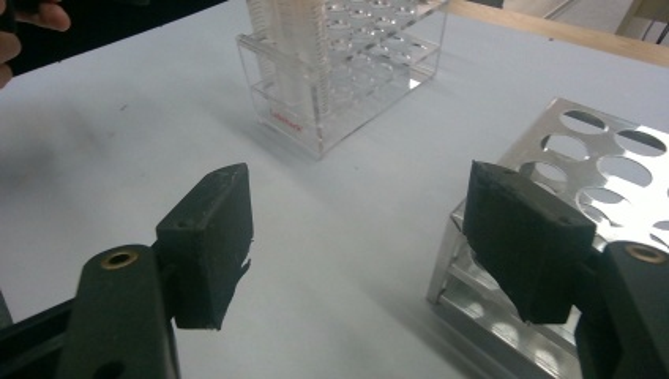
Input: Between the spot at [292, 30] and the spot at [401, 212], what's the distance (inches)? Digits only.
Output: 5
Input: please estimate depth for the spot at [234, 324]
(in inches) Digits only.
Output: 7
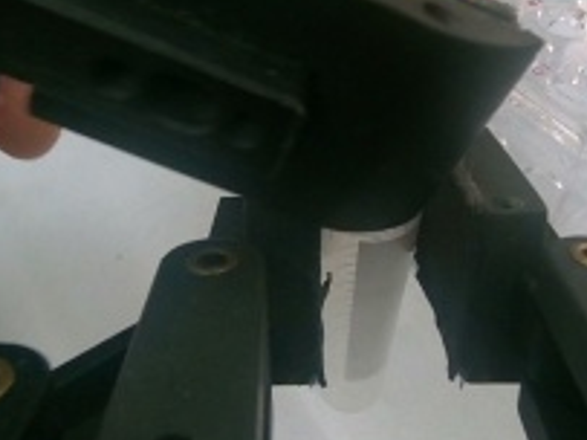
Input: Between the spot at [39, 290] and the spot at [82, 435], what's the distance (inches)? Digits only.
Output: 6
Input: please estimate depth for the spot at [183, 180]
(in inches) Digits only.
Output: 9
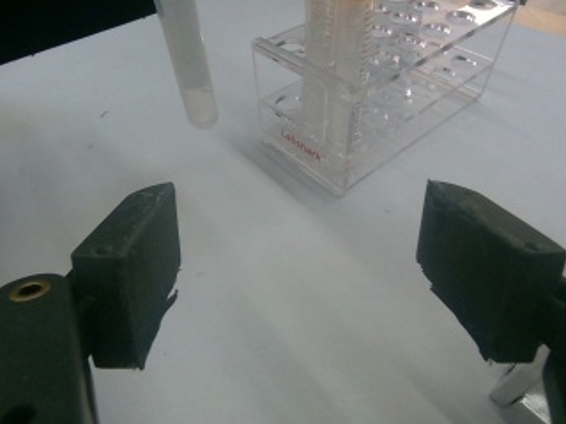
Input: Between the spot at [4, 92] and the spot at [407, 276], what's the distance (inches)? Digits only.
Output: 14
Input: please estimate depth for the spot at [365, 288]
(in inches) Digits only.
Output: 8
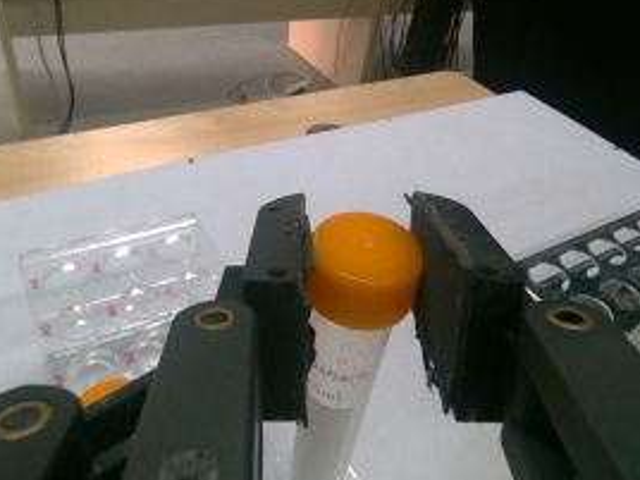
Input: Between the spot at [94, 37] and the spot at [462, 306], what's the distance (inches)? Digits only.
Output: 94
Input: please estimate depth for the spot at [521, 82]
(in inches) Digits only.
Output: 52
